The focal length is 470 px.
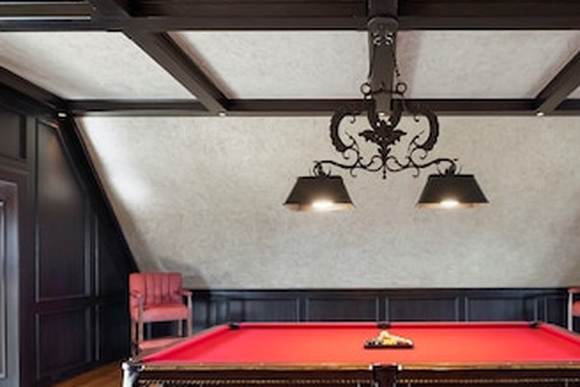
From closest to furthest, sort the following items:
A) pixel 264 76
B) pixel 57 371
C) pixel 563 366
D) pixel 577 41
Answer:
pixel 563 366 → pixel 577 41 → pixel 264 76 → pixel 57 371

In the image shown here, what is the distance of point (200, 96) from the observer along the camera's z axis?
4518mm

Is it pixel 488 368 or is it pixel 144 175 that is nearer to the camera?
pixel 488 368

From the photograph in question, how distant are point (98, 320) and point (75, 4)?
3966mm

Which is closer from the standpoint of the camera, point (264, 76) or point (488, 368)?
point (488, 368)

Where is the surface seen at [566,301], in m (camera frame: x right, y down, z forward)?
(3.74, 1.44, 5.64)

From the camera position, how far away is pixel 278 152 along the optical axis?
17.8ft

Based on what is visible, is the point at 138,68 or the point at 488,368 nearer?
the point at 488,368

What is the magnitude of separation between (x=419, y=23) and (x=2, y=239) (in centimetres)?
432

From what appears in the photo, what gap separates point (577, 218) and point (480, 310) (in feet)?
5.67

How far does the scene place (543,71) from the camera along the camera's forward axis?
375cm

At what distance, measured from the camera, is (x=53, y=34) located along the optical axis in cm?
395

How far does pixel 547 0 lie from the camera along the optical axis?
2773mm

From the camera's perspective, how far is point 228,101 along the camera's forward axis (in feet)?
16.1

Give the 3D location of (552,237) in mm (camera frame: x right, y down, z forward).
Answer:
(3325, 544, 5408)

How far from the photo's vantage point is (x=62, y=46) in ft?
13.6

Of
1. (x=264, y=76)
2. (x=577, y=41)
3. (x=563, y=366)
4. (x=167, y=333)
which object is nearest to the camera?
(x=563, y=366)

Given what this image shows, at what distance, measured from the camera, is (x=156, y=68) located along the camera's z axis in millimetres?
4345

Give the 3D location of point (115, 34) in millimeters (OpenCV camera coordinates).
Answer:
(-1164, -1084, 3821)

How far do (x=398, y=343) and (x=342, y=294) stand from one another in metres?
3.63

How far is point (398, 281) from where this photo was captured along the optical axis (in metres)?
6.07

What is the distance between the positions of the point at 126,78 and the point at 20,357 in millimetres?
2804

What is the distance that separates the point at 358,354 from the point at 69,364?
163 inches
